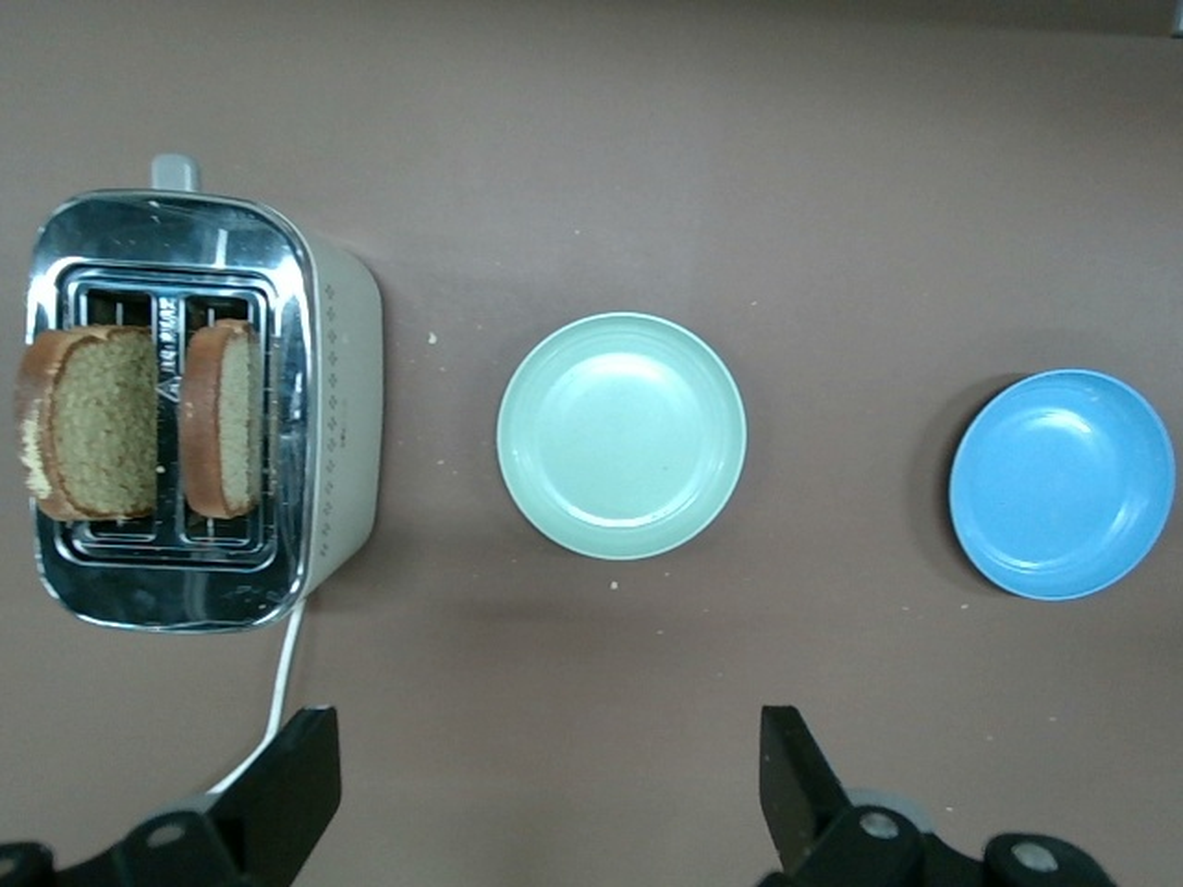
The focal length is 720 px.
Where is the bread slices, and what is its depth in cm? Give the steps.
Pixel: (91, 422)
Edges: (84, 326), (90, 520)
Size in pixels = sqrt((90 - 84)**2 + (520 - 326)**2) = 194 px
Real size ~ 10.2 cm
Depth = focal length * real size / size in pixels = 720 * 10.2 / 194 = 37.9 cm
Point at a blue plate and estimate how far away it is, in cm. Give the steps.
Pixel: (1065, 486)
Edges: (1061, 370), (1061, 599)
Size in pixels = 599 - 370 = 229 px
Real size ~ 19.7 cm
Depth = focal length * real size / size in pixels = 720 * 19.7 / 229 = 61.9 cm
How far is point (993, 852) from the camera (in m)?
0.098
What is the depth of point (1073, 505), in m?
0.613
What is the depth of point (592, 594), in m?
0.608
